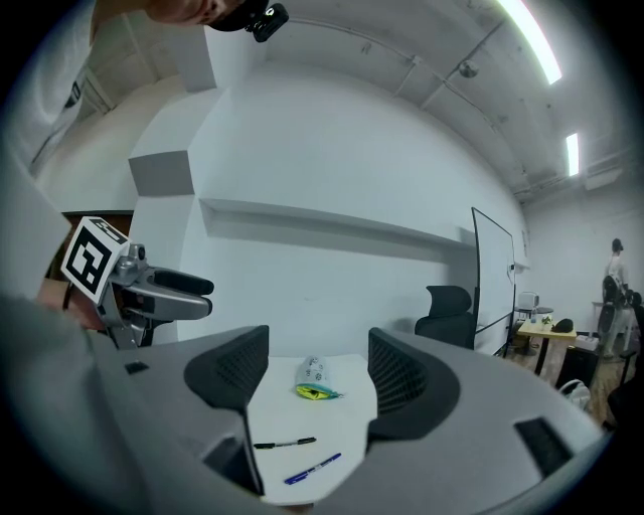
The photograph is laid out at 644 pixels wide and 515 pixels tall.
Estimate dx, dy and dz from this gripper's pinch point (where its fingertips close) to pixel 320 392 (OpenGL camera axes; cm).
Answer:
(0.6, -40.5, -29.1)

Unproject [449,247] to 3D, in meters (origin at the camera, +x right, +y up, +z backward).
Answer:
(1.114, 0.052, -1.089)

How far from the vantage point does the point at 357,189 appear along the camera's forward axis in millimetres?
744

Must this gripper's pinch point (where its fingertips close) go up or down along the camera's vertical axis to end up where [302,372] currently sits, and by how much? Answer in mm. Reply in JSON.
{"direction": "down", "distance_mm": 397}

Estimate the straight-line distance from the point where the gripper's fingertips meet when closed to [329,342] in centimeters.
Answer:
80.7

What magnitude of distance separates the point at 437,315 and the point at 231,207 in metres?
1.173

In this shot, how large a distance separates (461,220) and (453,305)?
30.40 inches

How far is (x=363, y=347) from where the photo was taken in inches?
32.37

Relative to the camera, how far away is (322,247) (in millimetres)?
828

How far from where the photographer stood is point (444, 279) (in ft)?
3.419

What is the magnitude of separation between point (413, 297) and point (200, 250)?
4.306ft

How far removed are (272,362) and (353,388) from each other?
366mm

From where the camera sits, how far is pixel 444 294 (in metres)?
0.654

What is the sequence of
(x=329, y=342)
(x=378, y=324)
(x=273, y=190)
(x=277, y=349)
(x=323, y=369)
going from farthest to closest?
(x=378, y=324), (x=329, y=342), (x=277, y=349), (x=273, y=190), (x=323, y=369)

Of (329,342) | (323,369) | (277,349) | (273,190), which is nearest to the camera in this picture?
(323,369)

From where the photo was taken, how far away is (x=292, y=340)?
0.735 metres

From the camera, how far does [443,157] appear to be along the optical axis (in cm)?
104.9

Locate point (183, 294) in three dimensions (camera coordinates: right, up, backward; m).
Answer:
(-0.153, -0.045, -0.132)

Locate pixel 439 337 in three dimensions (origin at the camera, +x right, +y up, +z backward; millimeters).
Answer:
(590, -418, -589)

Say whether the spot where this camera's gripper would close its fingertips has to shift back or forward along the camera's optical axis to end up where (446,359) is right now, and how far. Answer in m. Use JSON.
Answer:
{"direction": "back", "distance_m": 0.066}

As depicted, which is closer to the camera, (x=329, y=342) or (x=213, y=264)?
(x=213, y=264)

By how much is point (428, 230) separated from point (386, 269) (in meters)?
0.361

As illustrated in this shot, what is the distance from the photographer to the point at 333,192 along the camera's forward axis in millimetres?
708

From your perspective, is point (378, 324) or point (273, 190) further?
point (378, 324)

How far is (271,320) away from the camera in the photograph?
72.4 centimetres

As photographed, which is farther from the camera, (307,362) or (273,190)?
(273,190)

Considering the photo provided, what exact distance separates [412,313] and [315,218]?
35.73 inches
